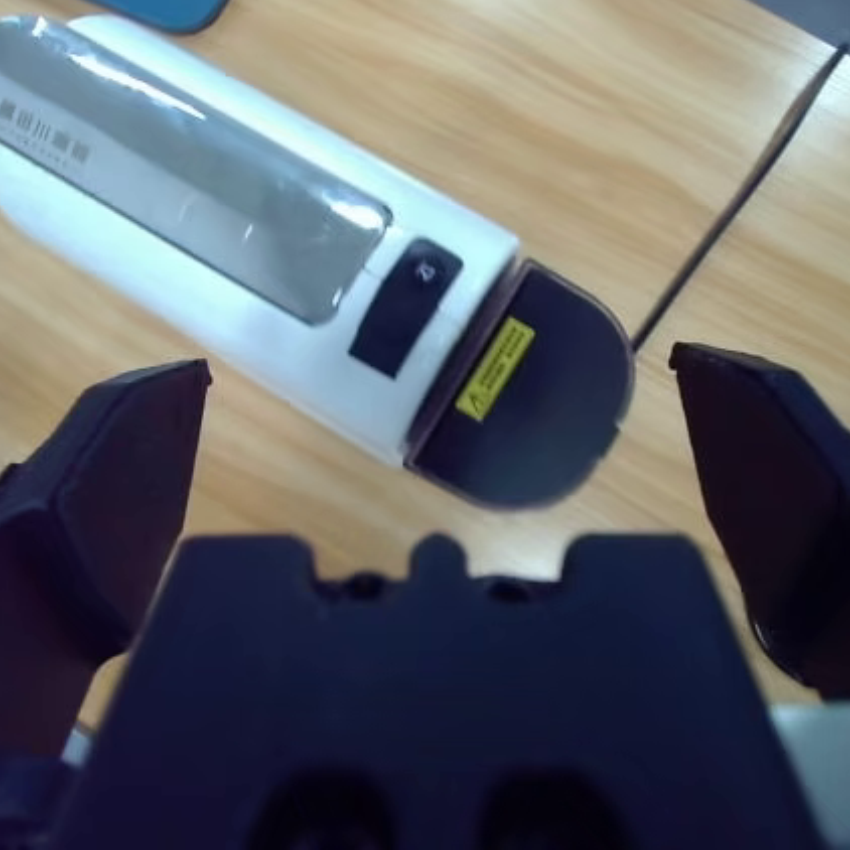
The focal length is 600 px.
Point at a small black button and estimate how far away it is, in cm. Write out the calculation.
Location: (403, 305)
Edge pixels: (367, 365), (439, 246)
Apparent size = √((439 - 367)² + (365 - 246)²) = 139 px
Real size ≈ 4.8 cm
Distance from the camera = focal length · real size / apparent size = 600 · 4.8 / 139 = 20.7 cm
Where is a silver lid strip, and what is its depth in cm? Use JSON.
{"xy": [160, 156], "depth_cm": 20.9}
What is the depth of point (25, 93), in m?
0.211
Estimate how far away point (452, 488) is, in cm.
24.8
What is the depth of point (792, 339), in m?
0.414
